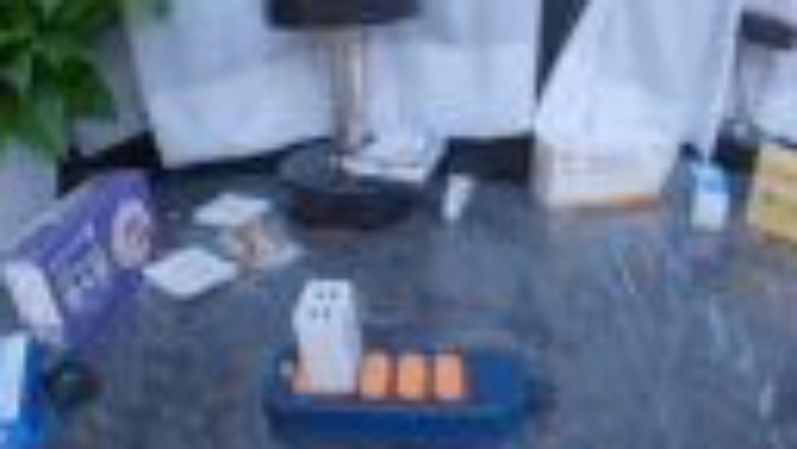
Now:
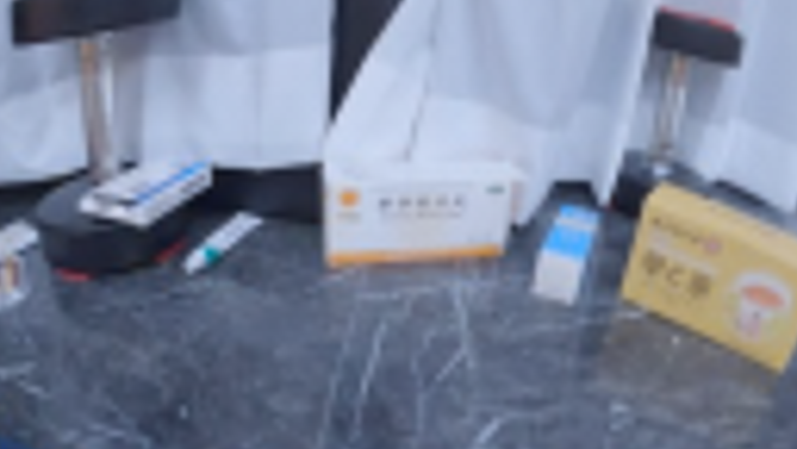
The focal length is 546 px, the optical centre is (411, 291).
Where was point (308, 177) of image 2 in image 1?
[521, 144]
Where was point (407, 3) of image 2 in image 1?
[590, 10]
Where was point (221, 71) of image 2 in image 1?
[440, 59]
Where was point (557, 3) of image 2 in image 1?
[689, 13]
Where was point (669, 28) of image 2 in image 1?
[752, 24]
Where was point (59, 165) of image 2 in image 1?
[269, 140]
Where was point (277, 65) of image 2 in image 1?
[500, 56]
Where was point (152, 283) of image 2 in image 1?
[420, 232]
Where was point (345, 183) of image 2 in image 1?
[565, 147]
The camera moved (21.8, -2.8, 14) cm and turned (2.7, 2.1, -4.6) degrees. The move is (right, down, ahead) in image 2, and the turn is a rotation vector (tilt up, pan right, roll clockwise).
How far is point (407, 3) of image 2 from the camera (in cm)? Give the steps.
In image 1: (590, 10)
Lens distortion: too large to triangulate
Depth ≈ 44.3 cm
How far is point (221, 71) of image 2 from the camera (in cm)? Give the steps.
In image 1: (440, 59)
Lens distortion: too large to triangulate
Depth ≈ 46.7 cm
